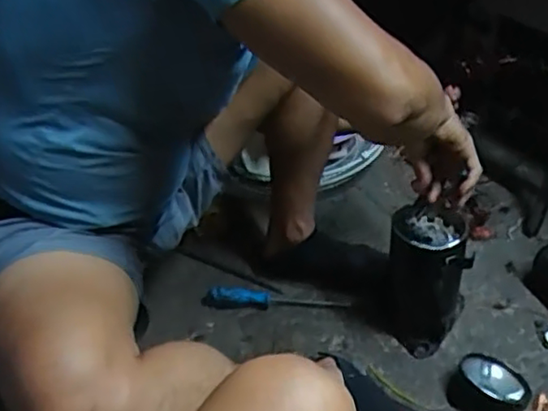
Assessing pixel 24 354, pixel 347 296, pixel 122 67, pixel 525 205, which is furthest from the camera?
pixel 525 205

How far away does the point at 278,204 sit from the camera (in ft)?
3.908

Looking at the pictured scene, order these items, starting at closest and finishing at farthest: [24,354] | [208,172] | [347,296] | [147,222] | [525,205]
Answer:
[24,354] → [147,222] → [208,172] → [347,296] → [525,205]

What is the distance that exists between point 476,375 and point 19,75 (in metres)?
0.770

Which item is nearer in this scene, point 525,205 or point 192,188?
point 192,188

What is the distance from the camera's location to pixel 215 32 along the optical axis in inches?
29.20

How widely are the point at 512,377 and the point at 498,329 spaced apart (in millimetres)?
111

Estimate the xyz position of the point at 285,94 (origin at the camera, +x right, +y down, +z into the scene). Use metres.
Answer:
(0.016, -0.156, 0.916)

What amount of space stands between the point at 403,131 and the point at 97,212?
0.395 m

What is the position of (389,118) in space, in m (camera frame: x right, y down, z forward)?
(0.116, -0.088, 0.652)

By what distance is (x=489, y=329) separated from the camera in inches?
43.51

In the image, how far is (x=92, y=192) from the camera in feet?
2.667

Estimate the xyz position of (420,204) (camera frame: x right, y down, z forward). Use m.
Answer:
(0.228, -0.002, 1.009)

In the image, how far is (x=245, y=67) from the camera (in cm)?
80.9

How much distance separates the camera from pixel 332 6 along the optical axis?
626 millimetres

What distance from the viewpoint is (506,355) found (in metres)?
1.061

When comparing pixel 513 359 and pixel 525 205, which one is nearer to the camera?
pixel 513 359

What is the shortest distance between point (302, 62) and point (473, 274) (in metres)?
0.731

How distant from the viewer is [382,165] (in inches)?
55.12

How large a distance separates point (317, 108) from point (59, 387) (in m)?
0.517

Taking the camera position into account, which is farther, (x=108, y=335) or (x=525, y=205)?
(x=525, y=205)

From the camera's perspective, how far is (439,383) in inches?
39.86

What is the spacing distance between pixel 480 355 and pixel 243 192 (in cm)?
57.3
